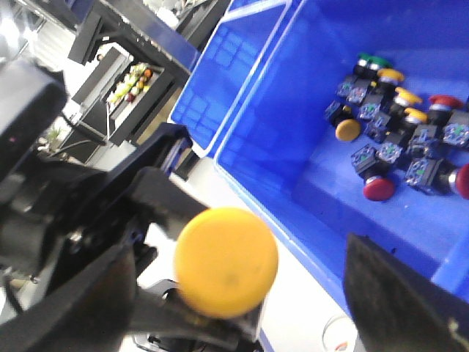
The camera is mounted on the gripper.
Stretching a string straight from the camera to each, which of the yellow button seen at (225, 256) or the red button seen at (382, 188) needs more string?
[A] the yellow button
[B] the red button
B
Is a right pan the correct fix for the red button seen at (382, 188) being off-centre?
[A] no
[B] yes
B
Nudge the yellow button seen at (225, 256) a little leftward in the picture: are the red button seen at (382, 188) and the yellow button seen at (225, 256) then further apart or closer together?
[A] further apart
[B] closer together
A
